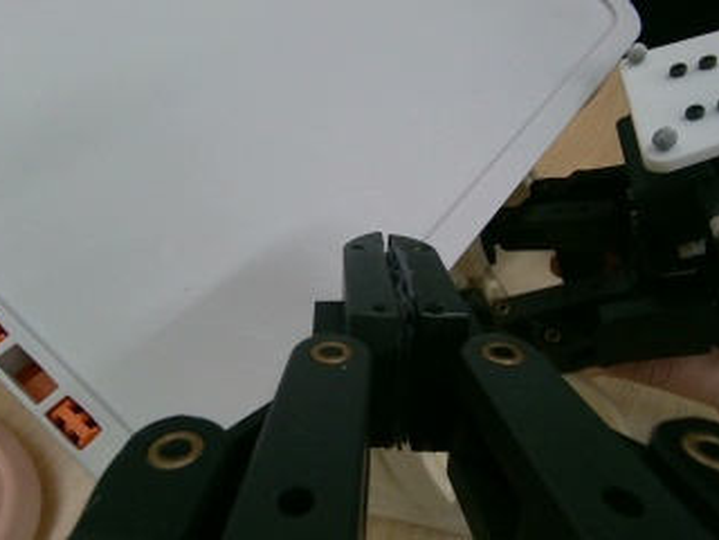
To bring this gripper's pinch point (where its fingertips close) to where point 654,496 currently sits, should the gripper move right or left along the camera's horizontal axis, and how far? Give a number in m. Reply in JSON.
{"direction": "right", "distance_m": 0.024}

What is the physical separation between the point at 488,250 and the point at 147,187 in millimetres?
151

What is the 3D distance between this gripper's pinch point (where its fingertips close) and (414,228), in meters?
0.061

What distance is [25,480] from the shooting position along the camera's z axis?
0.205 meters

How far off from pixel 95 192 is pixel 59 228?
0.015 meters

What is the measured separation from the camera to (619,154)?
42.2 centimetres

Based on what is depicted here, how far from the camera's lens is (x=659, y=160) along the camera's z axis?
14.4cm

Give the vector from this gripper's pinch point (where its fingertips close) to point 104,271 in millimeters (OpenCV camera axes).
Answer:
(-79, -2, 26)

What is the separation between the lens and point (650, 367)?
186 millimetres

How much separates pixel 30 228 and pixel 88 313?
0.031 meters

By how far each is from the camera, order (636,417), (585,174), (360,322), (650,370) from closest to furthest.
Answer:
(360,322) < (650,370) < (585,174) < (636,417)

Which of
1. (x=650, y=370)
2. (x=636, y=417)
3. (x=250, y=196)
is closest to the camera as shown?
(x=250, y=196)

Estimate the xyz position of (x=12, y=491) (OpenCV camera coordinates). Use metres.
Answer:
(-0.146, 0.093, 0.196)

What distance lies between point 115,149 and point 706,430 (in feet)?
0.524

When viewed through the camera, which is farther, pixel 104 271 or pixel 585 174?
pixel 585 174

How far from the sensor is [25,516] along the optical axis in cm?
20.3

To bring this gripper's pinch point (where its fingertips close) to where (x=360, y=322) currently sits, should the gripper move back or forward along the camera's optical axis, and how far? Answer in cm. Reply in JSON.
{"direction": "back", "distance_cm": 3.1}

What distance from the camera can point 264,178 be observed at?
0.161 meters

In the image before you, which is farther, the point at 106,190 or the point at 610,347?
the point at 610,347

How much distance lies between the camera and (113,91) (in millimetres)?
156

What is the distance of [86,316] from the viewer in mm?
132

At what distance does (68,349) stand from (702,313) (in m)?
0.190

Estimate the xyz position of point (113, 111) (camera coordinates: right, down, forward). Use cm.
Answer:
(-8.0, -5.2, 15.4)

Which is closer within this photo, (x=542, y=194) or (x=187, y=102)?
(x=187, y=102)

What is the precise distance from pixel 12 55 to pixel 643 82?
0.204 metres

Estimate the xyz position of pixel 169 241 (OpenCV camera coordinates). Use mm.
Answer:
(-58, -9, 146)

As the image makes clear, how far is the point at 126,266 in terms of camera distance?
0.140 metres
